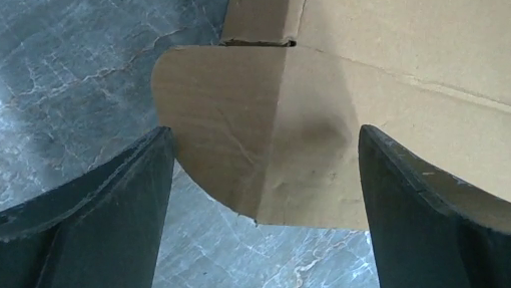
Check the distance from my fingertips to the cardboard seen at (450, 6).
Approximately 0.094 m.

